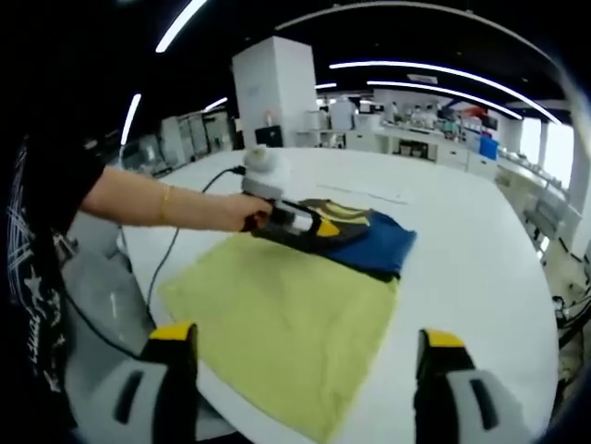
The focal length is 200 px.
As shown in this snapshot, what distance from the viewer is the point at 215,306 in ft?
0.873

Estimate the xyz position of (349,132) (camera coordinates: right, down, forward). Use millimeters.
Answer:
(596, -1344, 2210)

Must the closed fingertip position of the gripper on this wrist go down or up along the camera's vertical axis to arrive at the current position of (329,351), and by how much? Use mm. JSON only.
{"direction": "down", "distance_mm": 76}

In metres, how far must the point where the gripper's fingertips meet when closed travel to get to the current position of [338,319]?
0.115

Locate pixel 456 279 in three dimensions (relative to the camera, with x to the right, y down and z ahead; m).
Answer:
(0.247, 0.069, 0.237)

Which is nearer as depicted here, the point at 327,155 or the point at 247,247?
the point at 247,247

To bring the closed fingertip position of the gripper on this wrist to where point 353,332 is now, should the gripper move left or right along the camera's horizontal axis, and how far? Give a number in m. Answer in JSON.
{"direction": "right", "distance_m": 0.048}

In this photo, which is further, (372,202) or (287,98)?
(287,98)

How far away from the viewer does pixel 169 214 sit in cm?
22.8

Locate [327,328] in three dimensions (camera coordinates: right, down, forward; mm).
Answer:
(29, 113, 219)

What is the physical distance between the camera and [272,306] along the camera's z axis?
0.845ft

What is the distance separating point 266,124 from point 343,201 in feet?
9.648

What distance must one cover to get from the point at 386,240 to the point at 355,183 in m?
0.315

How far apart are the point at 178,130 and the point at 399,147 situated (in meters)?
5.857

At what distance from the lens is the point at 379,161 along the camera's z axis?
0.816 m

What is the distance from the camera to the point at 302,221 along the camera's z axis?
0.307m

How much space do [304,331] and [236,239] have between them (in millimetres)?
255

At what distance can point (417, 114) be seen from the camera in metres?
3.744

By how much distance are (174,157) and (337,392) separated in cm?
599.6

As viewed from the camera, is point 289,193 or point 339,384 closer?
point 339,384

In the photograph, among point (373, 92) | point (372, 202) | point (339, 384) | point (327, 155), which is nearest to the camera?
point (339, 384)

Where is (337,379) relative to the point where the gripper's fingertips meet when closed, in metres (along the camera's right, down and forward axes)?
(0.025, 0.097, 0.038)

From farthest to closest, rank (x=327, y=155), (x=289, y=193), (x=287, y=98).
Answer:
(x=287, y=98) → (x=327, y=155) → (x=289, y=193)

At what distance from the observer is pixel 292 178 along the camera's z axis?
704mm

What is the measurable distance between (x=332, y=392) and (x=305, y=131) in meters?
2.992

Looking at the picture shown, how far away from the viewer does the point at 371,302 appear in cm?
23.6

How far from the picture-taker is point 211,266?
1.114 feet
